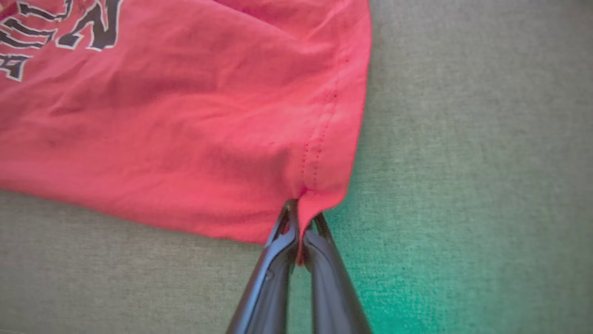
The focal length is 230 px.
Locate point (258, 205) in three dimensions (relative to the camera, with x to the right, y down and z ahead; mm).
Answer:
(-17, 9, 104)

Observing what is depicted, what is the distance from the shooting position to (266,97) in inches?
4.41

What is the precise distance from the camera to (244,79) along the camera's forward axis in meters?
0.114

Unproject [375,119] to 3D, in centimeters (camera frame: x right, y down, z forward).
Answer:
(3.7, -3.1, 10.6)

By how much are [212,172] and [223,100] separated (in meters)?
0.037

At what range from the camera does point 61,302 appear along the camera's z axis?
4.69 inches

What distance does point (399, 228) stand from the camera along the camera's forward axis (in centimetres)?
9.5

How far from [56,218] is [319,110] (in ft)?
0.527

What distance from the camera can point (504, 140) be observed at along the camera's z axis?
0.095 meters

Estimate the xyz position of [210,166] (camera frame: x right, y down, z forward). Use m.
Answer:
(-0.041, -0.009, 0.109)

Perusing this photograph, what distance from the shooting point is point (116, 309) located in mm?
113

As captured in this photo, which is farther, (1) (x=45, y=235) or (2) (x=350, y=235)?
(1) (x=45, y=235)

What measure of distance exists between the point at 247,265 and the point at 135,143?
0.086 metres

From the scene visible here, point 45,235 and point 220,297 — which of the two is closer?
point 220,297

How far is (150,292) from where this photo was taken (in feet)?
0.362

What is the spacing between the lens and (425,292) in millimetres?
91

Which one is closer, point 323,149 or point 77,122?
point 323,149

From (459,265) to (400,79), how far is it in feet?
0.282

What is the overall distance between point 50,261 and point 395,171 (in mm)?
191

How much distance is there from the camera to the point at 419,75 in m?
0.108

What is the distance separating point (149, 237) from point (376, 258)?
0.359 ft
